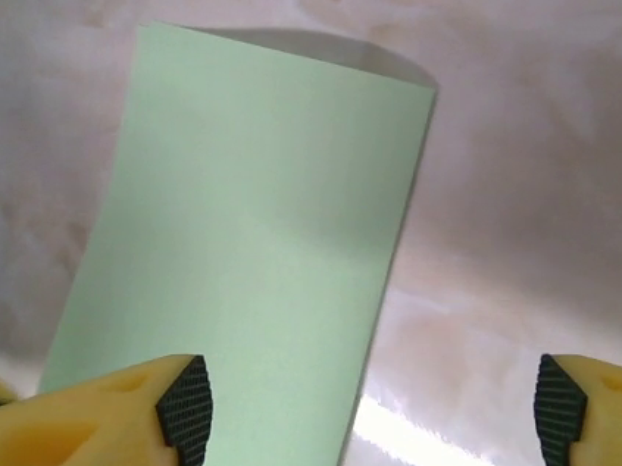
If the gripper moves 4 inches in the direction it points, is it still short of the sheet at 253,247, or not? nope
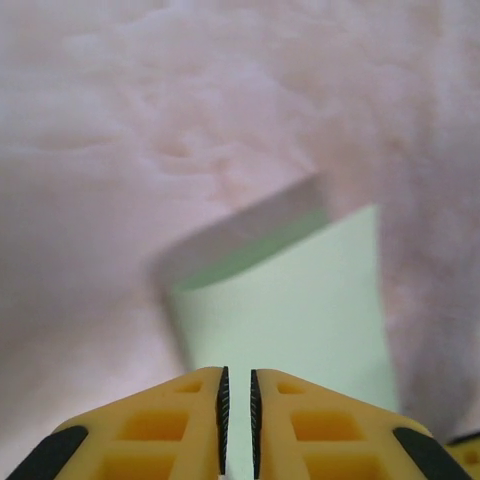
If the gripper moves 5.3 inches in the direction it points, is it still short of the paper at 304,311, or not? nope
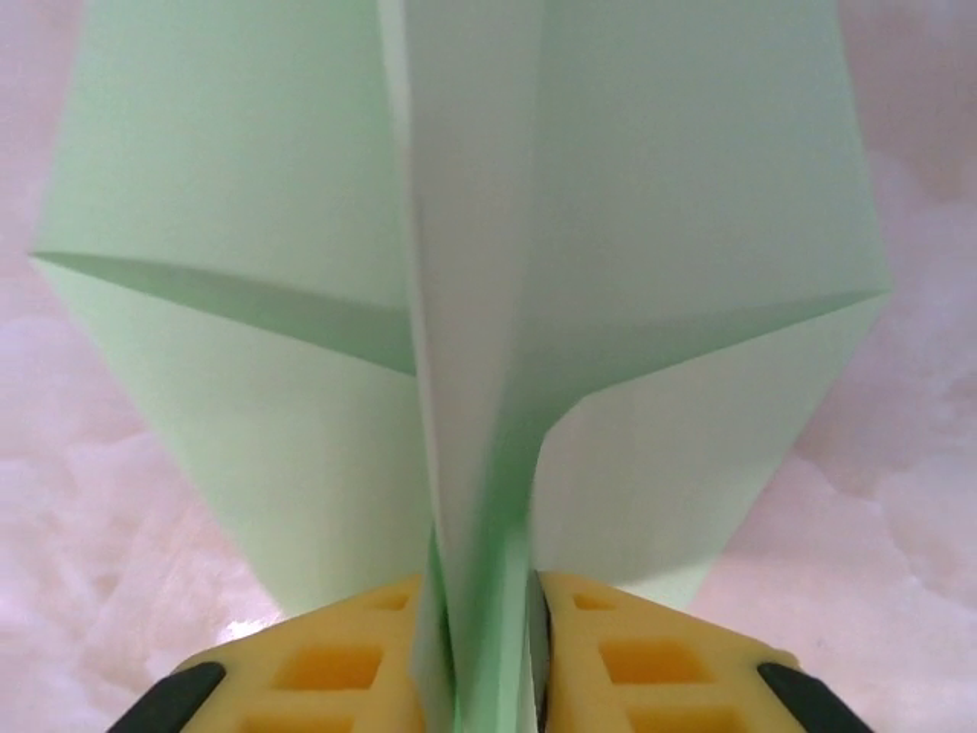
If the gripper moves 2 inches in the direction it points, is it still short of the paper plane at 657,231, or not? nope
